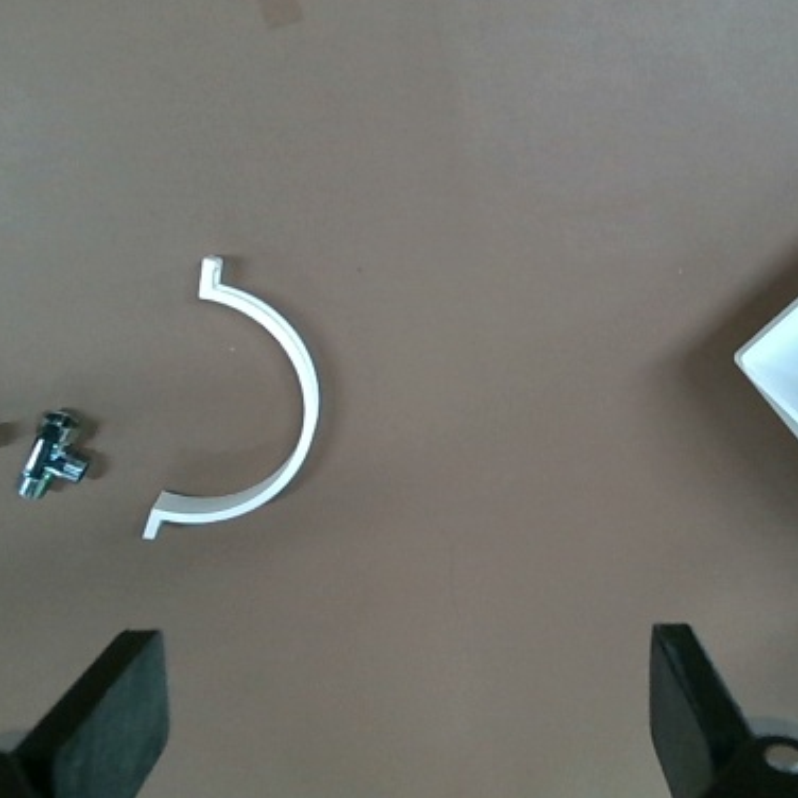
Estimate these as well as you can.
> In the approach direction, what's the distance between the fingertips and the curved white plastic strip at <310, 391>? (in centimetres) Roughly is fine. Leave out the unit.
39
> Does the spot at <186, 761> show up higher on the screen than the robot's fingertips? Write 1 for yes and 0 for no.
0
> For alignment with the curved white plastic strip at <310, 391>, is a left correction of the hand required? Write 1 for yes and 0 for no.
1
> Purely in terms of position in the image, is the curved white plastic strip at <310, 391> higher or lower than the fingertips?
higher
